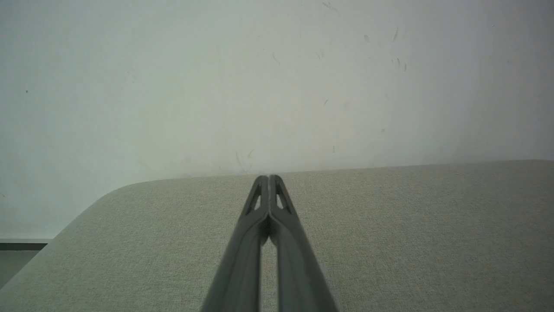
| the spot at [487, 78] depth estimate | 46.1 cm |
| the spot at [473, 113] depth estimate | 49.9 cm |
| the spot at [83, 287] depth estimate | 23.8 cm |
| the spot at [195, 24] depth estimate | 42.4 cm |
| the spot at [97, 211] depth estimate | 37.5 cm |
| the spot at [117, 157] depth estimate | 56.3 cm |
